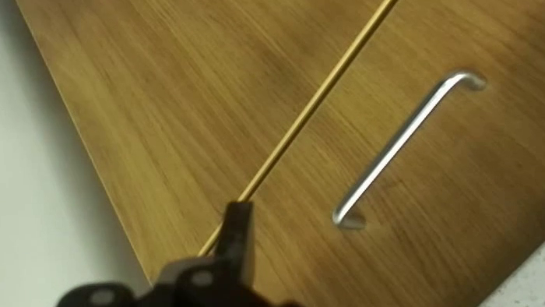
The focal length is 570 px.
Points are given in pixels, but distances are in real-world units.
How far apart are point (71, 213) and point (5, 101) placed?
0.578ft

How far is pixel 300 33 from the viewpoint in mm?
377

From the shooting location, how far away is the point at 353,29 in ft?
1.145

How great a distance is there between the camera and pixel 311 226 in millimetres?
346

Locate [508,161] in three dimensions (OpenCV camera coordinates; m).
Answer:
(0.115, 0.004, 0.274)

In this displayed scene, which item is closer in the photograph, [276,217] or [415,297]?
[415,297]

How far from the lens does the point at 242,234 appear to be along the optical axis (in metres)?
0.136

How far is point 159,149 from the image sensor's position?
0.458 meters

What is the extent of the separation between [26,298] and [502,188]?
37.3cm

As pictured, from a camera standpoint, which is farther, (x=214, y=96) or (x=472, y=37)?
(x=214, y=96)

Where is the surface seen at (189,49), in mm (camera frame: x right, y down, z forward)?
(-65, -82, 453)

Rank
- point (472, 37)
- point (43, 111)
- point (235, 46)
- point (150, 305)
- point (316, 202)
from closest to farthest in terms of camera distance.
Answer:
point (150, 305) → point (472, 37) → point (316, 202) → point (235, 46) → point (43, 111)

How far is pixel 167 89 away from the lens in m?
0.465

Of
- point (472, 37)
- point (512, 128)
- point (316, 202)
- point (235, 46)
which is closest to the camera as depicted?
point (512, 128)

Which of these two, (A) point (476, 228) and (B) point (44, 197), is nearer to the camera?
(A) point (476, 228)

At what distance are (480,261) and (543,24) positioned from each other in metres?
0.119

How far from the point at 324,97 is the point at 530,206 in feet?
0.474

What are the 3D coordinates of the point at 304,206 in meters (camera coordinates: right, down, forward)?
(0.020, 0.032, 0.352)

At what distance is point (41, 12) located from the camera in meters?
0.643

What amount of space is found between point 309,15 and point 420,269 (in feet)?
0.584

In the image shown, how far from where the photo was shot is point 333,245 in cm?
33.4

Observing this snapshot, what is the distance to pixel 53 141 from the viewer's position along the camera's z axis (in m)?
0.646

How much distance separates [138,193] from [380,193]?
0.745 feet
